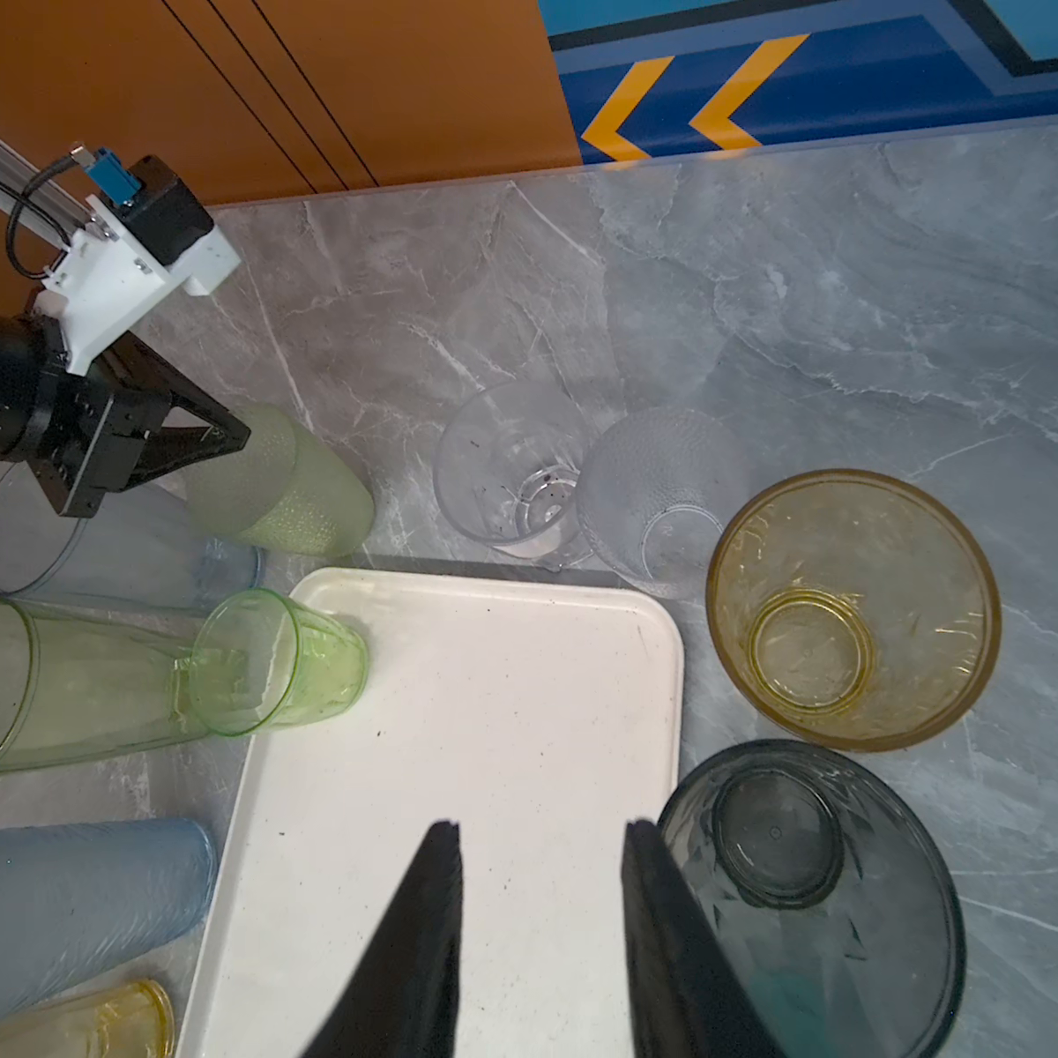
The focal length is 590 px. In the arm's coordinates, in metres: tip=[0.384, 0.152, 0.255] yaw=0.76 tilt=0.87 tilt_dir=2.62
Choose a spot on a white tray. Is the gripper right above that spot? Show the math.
White tray: pixel (509, 729)
Going straight down, the gripper lands at: (690, 776)
Error right in the image ~ -0.101 m
Error up in the image ~ 0.023 m
Image right, in the arm's axes = (cos(yaw), sin(yaw)) = (cos(0.76), sin(0.76)) = (0.725, 0.689)
Image up, in the arm's axes = (-sin(yaw), cos(yaw)) = (-0.689, 0.725)
Move = error right * image right + error up * image up = -0.101 * (0.725, 0.689) + 0.023 * (-0.689, 0.725) = (-0.089, -0.053) m
Target = tip + move = (0.384, 0.152) + (-0.089, -0.053) = (0.295, 0.099) m
Distance to move = sqrt((-0.089)**2 + (-0.053)**2) = 0.104 m
Lined up (within 0.02 m)? 0.104 >= 0.02, so no
